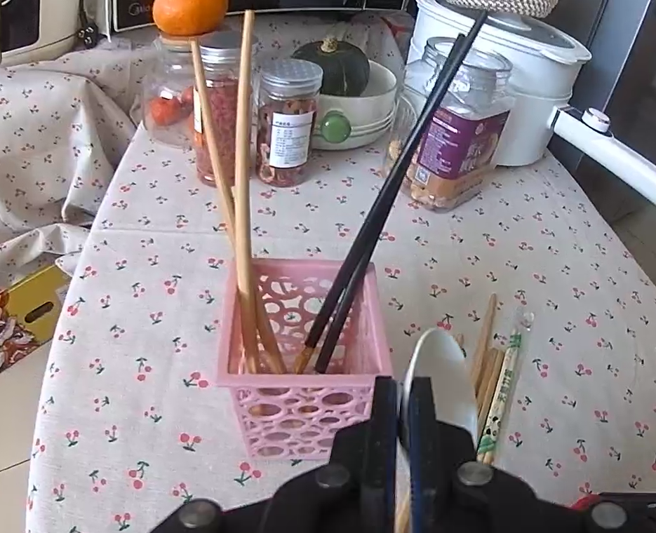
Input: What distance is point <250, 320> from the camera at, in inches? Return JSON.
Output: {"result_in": 8.4}
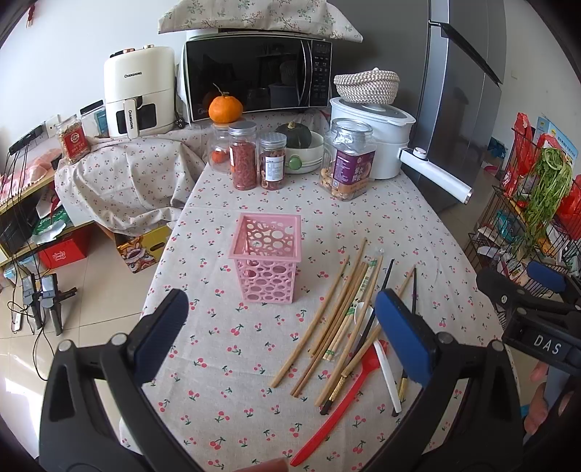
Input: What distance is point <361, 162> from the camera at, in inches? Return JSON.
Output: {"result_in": 16.6}
